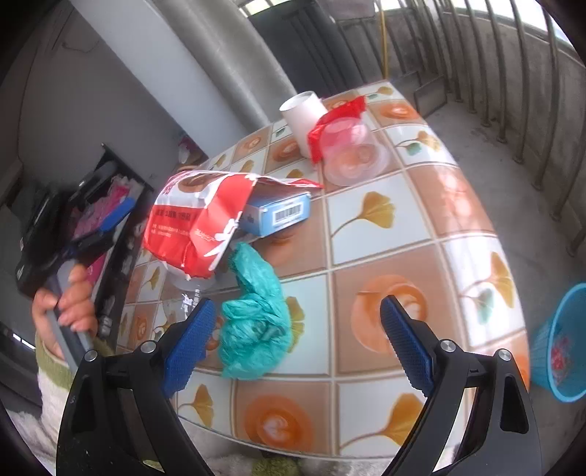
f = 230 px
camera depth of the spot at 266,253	23.7 centimetres
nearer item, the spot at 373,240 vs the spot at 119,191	the spot at 373,240
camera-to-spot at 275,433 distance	12.8 centimetres
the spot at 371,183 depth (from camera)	22.0 centimetres
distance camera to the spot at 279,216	21.6 centimetres
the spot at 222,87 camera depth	69.7 centimetres
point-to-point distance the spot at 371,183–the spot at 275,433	24.7 centimetres
